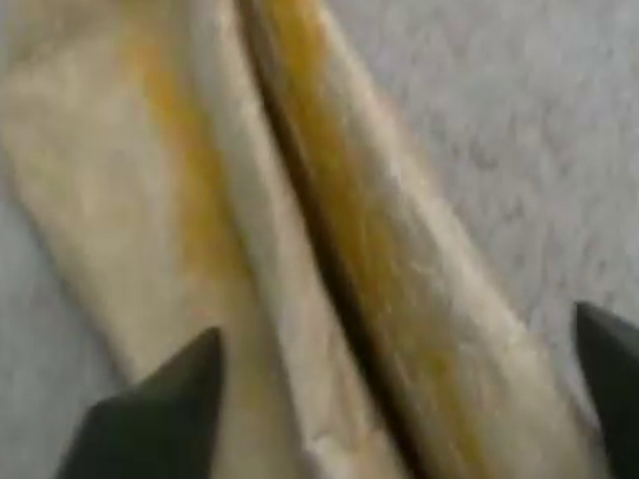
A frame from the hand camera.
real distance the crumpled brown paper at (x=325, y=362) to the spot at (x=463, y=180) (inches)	3.0
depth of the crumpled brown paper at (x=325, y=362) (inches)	4.7
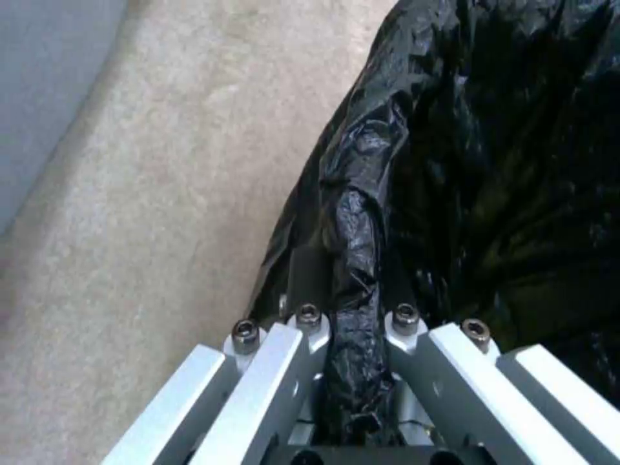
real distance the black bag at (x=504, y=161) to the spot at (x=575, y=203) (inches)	1.7
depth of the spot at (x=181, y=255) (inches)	14.4
